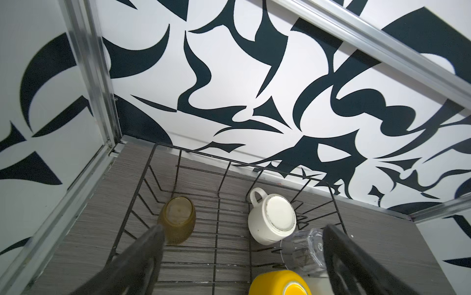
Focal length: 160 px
To measure how far the yellow mug seen at (x=282, y=282) is from the gripper, holding the tape's zero end at the yellow mug seen at (x=282, y=282), which way would the tape run as seen from the camera, left or right?
Answer:
left
As seen from the camera, a string stretched from the yellow mug seen at (x=282, y=282) to the gripper would run in which direction, right or left?
Answer:
left
In the camera's view, would moving the gripper a little to the left bring it sideways nearer to the white mug seen at (x=272, y=215)?
Answer:
no
